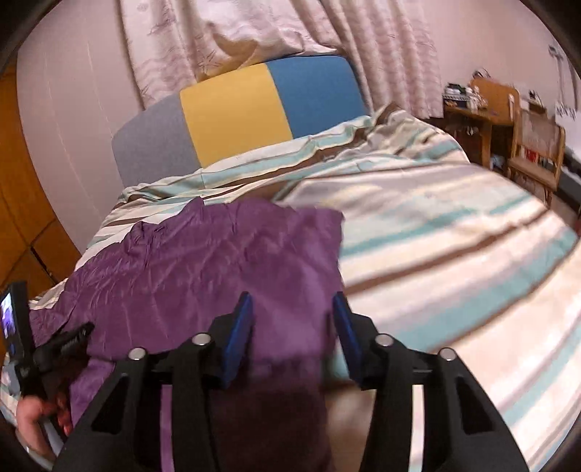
estimated depth of point (408, 176)	323 mm
estimated depth of point (120, 323)	177 mm
estimated depth of point (371, 109)	889 mm
estimated depth of point (384, 325)	162 mm
estimated depth of point (291, 259)	206 mm
